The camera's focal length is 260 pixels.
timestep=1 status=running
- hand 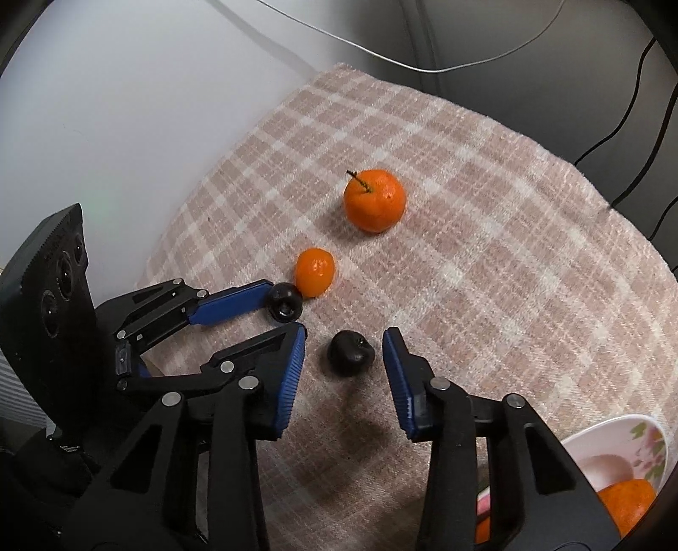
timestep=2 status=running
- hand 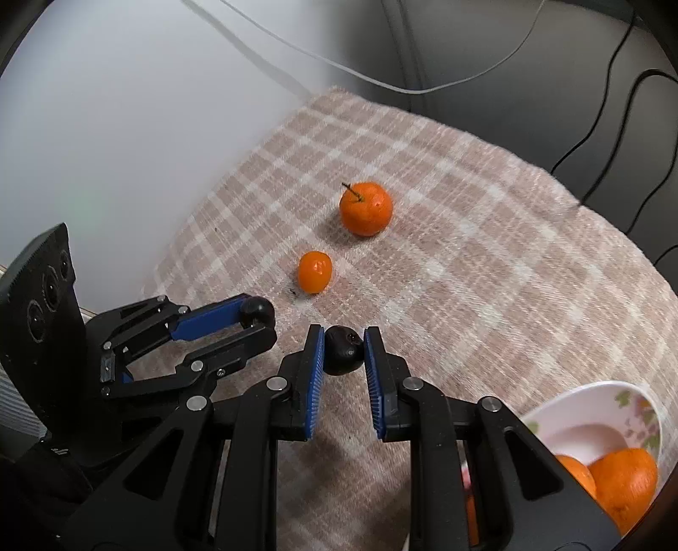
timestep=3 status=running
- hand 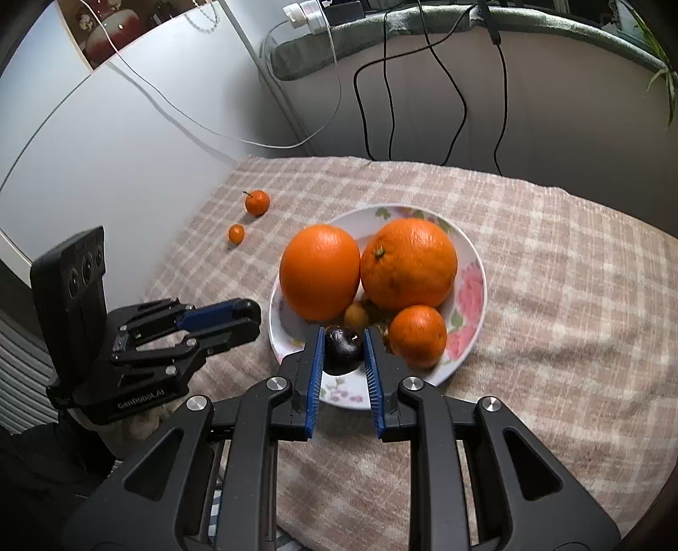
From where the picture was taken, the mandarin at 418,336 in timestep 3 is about 14 cm away.
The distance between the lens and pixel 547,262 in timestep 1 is 11 cm.
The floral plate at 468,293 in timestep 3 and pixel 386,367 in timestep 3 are 11 cm apart.
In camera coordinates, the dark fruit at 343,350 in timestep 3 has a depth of 11 cm.
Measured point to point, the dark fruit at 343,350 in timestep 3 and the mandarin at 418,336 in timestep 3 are 5 cm apart.
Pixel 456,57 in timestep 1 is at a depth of 24 cm.
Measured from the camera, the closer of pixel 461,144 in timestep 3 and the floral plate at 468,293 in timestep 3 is the floral plate at 468,293 in timestep 3.
